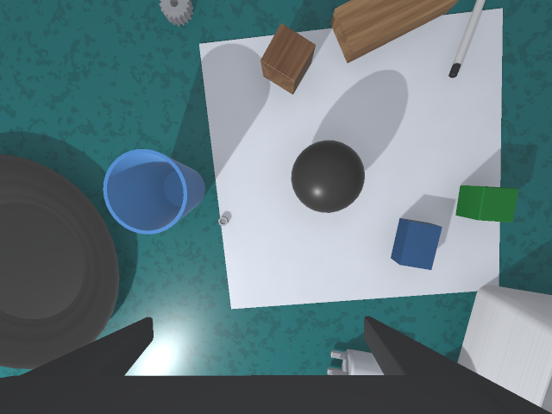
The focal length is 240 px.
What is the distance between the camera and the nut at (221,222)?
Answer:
27.2 cm
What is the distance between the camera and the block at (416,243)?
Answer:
24.9 cm
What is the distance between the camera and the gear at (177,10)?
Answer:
24.0 cm
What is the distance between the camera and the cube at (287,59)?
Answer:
21.8 cm
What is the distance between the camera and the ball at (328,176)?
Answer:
19.9 cm
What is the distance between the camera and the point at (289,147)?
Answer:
26.3 cm
